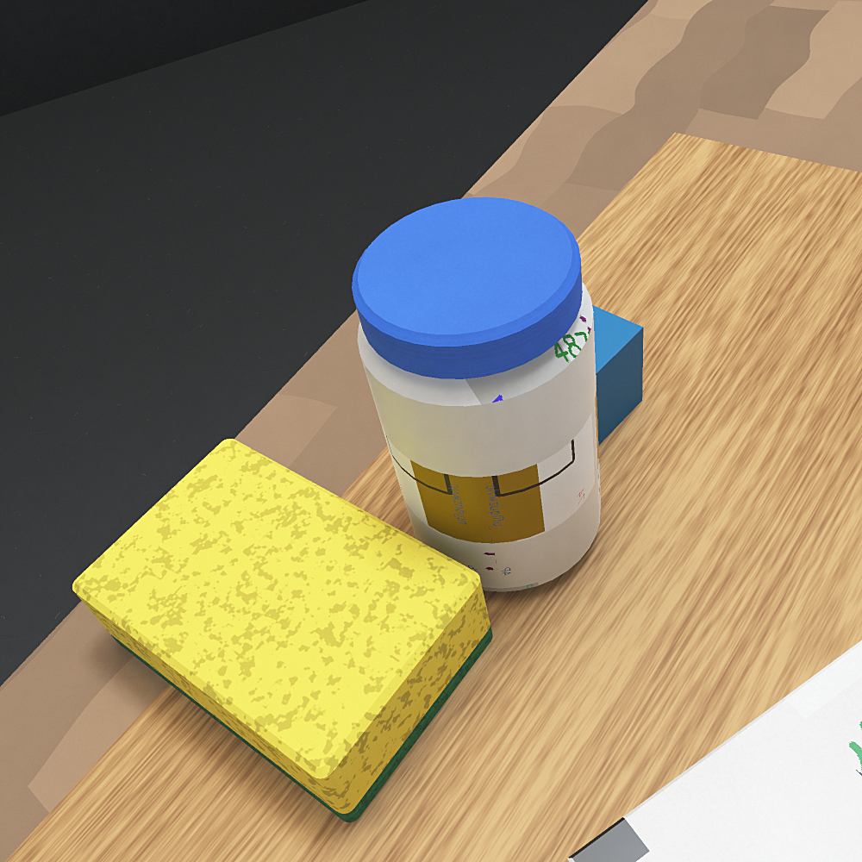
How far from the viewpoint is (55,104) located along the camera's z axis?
2461 mm

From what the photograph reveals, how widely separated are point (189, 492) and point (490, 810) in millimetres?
137

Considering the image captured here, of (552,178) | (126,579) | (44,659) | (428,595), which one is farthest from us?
(552,178)

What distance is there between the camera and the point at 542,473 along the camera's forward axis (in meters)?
0.25

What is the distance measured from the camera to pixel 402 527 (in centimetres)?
32.2

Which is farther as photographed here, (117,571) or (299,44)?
(299,44)

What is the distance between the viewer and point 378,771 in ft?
0.83

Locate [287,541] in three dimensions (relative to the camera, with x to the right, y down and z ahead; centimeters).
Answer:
(-4.4, 3.4, 28.0)

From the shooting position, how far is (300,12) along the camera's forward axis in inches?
100.12

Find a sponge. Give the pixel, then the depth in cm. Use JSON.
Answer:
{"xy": [292, 620], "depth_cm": 26.1}

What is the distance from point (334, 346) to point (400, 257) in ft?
0.52

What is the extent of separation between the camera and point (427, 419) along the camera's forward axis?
23.4 centimetres

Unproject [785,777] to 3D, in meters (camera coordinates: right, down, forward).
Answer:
(0.076, 0.074, 0.195)

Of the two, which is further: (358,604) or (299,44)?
(299,44)

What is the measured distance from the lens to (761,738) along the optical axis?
20.1 cm

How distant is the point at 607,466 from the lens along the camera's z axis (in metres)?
0.33

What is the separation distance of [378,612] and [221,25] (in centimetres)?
258.5

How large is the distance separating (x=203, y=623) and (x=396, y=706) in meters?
0.06
